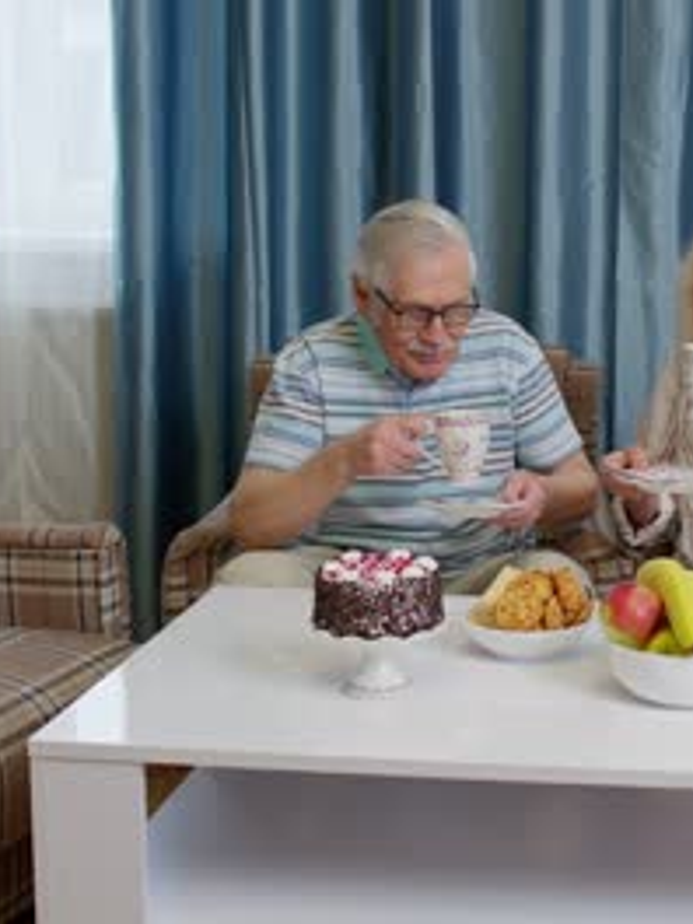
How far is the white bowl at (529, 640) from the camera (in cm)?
204.2
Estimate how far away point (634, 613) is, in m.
1.92
